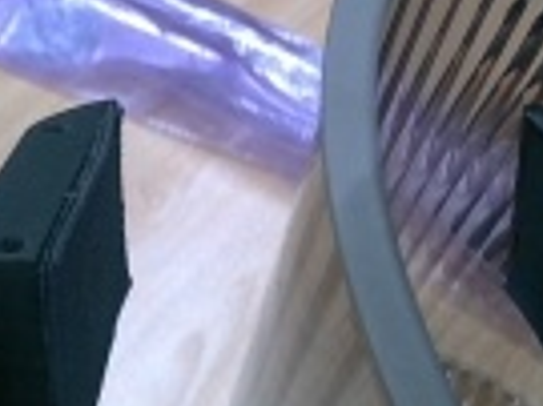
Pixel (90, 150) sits 9.3 centimeters from the camera.
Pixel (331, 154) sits 11.3 centimeters from the camera.
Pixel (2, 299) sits 7.2 centimeters from the camera.
